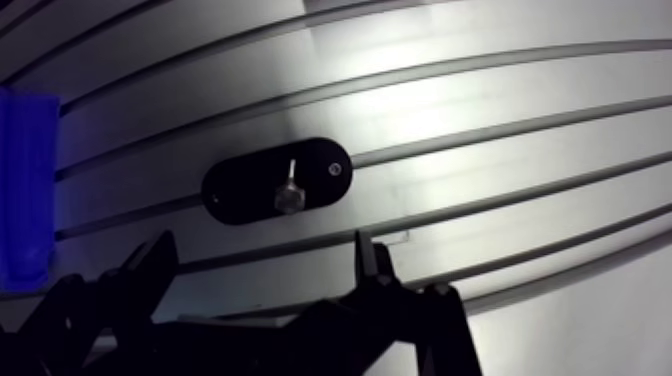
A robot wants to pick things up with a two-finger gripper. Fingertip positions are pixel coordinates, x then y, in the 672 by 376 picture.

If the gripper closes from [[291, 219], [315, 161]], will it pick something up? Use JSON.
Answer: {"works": true}

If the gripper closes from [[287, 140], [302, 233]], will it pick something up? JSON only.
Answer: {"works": true}

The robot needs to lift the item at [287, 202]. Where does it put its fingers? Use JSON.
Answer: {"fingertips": [[269, 173], [323, 203]]}

